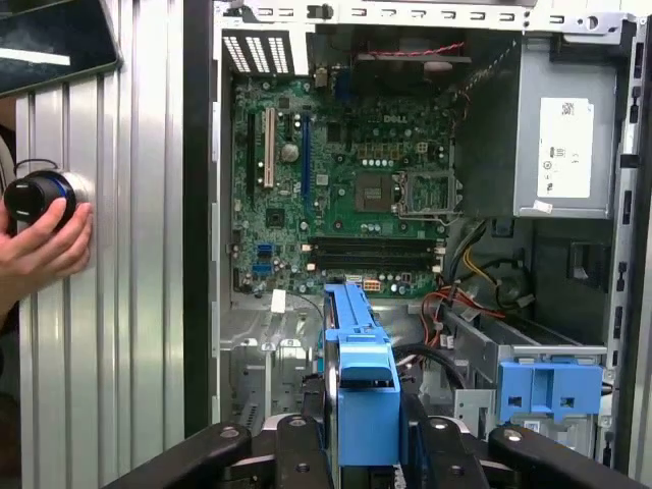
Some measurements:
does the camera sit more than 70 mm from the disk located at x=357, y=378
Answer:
yes
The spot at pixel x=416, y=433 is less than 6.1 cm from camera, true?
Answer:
no
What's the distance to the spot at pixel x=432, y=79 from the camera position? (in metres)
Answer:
0.361 m
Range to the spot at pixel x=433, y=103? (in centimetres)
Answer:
45.5 cm
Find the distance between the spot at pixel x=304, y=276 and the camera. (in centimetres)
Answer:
46.8 cm
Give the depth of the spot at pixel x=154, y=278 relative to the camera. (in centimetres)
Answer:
48.5 cm
